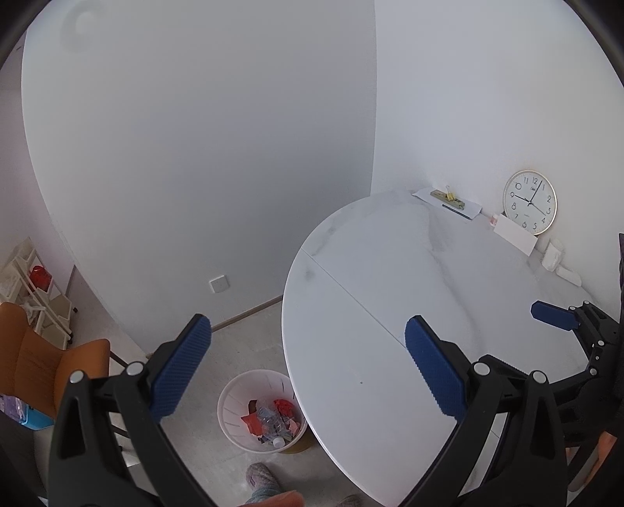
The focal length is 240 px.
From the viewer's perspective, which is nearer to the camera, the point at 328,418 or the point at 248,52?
the point at 328,418

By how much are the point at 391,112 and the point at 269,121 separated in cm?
66.6

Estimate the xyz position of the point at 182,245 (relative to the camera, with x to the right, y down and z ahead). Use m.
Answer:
(-0.558, -0.039, 0.976)

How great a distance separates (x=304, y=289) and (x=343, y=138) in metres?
0.917

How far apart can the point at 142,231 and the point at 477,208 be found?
1454mm

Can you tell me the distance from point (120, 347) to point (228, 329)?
32.59 inches

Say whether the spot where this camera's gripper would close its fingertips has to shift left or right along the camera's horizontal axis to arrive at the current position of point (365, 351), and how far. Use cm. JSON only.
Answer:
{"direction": "right", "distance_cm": 11.6}

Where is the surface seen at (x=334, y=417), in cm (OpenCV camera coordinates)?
(4.6, 28.2, 34.2)

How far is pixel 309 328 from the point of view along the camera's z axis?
1.621 feet

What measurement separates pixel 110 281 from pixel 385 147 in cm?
157.7

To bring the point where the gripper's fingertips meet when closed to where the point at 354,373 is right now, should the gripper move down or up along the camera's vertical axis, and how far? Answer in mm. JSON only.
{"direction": "down", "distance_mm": 191}

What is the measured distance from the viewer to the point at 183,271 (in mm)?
1040

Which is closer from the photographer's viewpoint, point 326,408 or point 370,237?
point 326,408

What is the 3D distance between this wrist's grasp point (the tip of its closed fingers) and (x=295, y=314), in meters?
0.408

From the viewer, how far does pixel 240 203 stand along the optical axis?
1.043 metres

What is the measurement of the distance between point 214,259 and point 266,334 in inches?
20.92

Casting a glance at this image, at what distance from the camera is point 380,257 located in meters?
0.662

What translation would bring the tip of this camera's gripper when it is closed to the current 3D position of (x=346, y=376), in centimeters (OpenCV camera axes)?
(7.3, 19.5, 27.3)

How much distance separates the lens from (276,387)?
674 millimetres

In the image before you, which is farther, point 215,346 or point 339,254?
point 215,346

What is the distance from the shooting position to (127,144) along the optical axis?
627 millimetres

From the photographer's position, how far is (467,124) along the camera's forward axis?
2.467 ft

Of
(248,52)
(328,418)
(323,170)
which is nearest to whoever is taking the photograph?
(328,418)

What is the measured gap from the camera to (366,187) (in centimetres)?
142.9

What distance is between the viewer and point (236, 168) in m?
0.945

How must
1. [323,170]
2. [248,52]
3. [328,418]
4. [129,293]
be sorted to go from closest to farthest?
[328,418]
[248,52]
[129,293]
[323,170]

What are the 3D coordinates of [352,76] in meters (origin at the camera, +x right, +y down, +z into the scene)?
(0.231, -0.900, 0.964)
